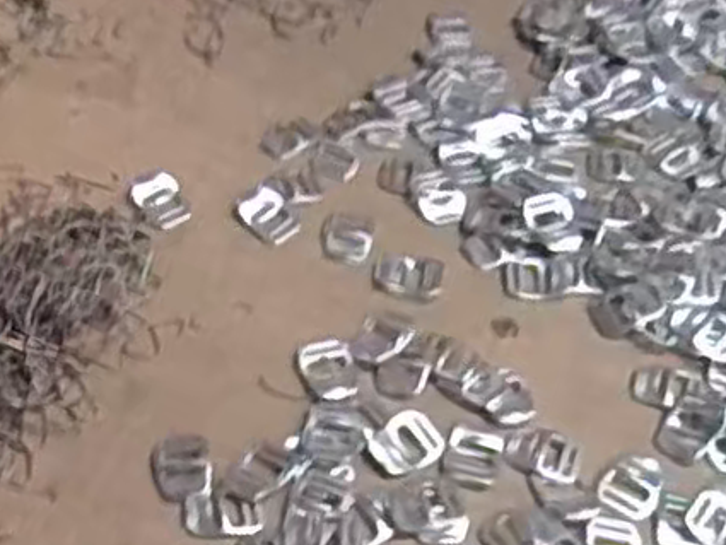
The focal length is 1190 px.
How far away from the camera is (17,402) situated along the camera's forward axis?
1.999ft

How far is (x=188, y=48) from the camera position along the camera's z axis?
826 mm

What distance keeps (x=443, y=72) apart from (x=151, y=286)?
0.27 m

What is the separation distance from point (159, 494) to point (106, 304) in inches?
4.94

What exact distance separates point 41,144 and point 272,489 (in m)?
0.29

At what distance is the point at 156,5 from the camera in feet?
2.80

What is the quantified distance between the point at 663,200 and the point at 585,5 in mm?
194

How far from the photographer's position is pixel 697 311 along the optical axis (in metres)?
0.70

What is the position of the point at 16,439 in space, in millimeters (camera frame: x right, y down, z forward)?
(-179, 86, 595)

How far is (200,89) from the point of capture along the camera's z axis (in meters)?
0.80

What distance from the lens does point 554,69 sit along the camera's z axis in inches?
33.15

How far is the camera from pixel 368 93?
2.623ft

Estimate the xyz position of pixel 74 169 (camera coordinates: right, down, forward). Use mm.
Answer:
(-180, -63, 736)

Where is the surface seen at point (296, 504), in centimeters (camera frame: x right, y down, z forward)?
(-3.4, 11.6, 58.5)

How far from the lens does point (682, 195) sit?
2.526ft

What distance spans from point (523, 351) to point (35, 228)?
0.941ft

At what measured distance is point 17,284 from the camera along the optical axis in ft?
2.13

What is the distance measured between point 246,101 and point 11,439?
0.30m
